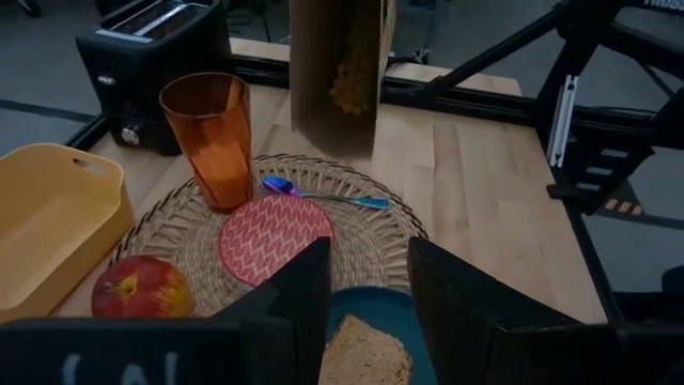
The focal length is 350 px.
Prompt: In the camera's view, which direction should the gripper travel to reach the cup, right or left?
Response: left

Prompt: If I rotate the picture 270 degrees clockwise, is the gripper above or below the cup?
Response: above

Prompt: For a narrow frame that holds only half the photo, right or left, which half should go in so the part of the placemat seen at (x=174, y=233) is excluded?
Response: right

